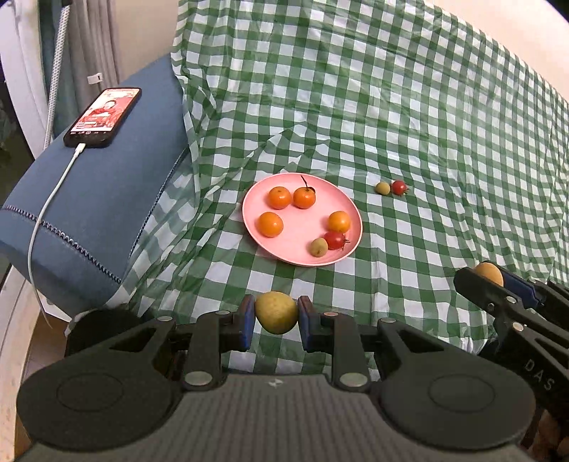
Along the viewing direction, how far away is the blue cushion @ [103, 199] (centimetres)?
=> 25.6
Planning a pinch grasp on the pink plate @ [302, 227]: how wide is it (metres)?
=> 0.198
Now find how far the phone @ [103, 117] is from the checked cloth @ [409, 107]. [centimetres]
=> 69.4
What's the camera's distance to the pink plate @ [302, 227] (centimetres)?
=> 42.9
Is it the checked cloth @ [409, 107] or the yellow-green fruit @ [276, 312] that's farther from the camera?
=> checked cloth
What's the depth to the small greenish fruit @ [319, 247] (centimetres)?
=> 39.0
